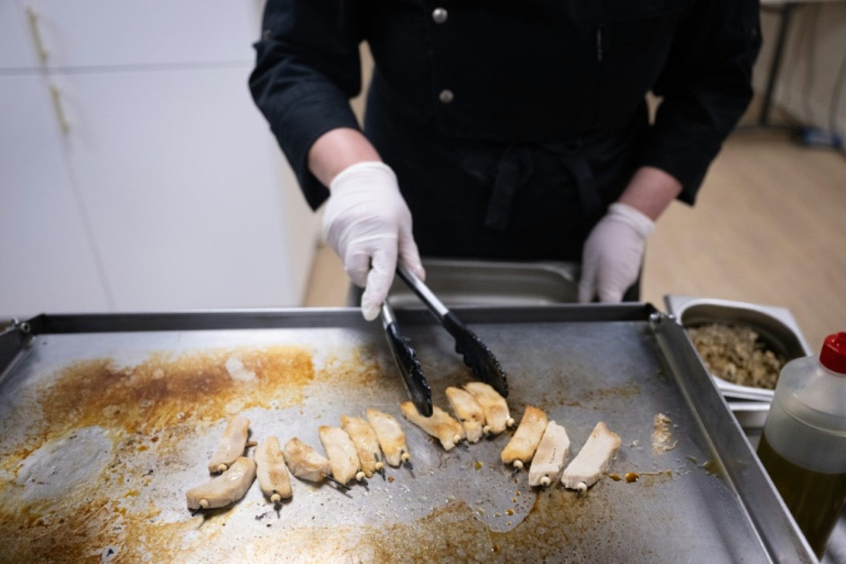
(1) Find out if the black apron at <501, 185> is farther than 80 cm from the camera
(yes/no)
Solution: Yes
(2) Compute the depth of the metal food pan at <489, 284> in camera coordinates. Answer in a sentence.
Solution: The depth of the metal food pan at <489, 284> is 116.0 cm.
(3) Report the depth value at the white latex glove at <370, 230>. Answer in a sentence.
Solution: The camera sees the white latex glove at <370, 230> at a depth of 95.6 cm.
(4) Depth reading at the metal tongs at <461, 336>? Answer in a sentence.
Solution: The camera's distance to the metal tongs at <461, 336> comes out to 90.0 cm.
(5) Is the spot at pixel <478, 220> at a shallower depth than the spot at pixel <608, 17>? (yes/no)
Solution: No
(6) Depth to the spot at pixel <206, 428>, please. Answer in a sentence.
Solution: Seen from the camera, the spot at pixel <206, 428> lies at a depth of 84.9 cm.
(7) Give me the direct distance from the metal food pan at <489, 284> to the metal tongs at <461, 336>. Answer in a sentence.
Solution: The Euclidean distance from the metal food pan at <489, 284> to the metal tongs at <461, 336> measures 26.9 cm.
(8) How far is the spot at pixel <240, 448> from where the picture was taken? Answer in a sentence.
Solution: The estimated depth of the spot at pixel <240, 448> from the camera is 82.0 cm.
